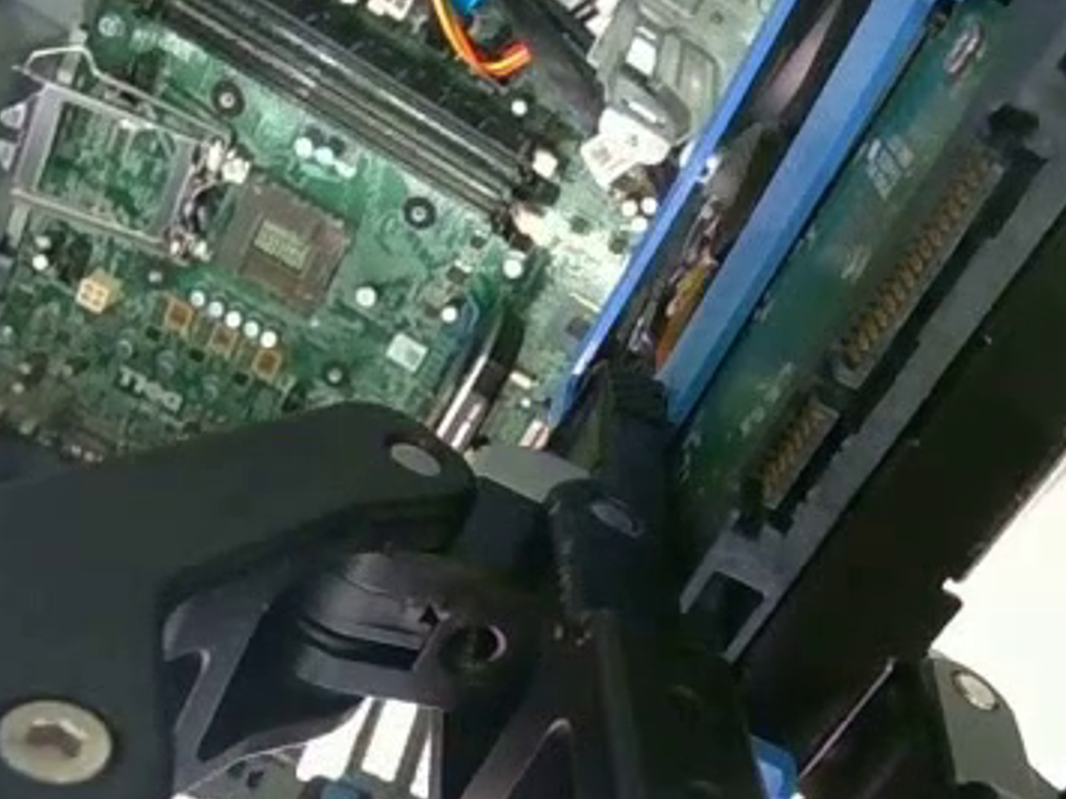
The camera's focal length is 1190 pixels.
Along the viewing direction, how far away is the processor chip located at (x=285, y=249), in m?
0.438 m
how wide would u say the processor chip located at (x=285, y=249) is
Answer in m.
0.039 m
